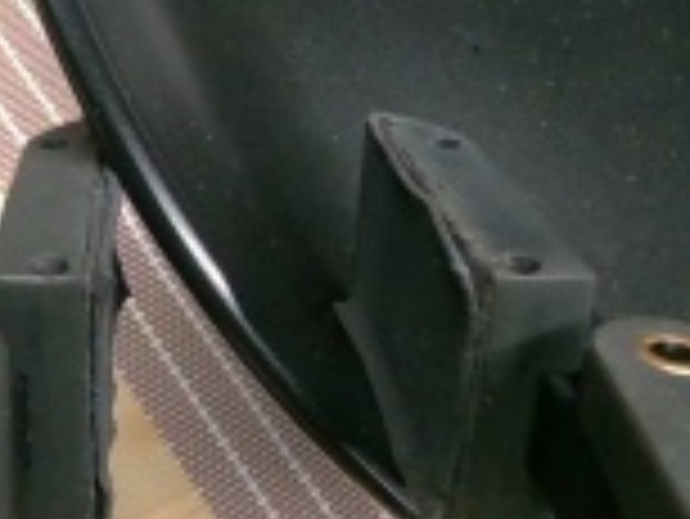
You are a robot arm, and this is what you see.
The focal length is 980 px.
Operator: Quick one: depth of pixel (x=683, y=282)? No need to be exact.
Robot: I'd say 16cm.
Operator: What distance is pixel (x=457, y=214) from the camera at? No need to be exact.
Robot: About 9cm.
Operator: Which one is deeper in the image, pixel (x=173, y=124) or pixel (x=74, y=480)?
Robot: Pixel (x=173, y=124) sits farther back.
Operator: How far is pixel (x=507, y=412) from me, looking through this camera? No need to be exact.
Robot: 8cm from the camera.
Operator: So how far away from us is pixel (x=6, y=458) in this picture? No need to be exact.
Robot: 6cm from the camera.
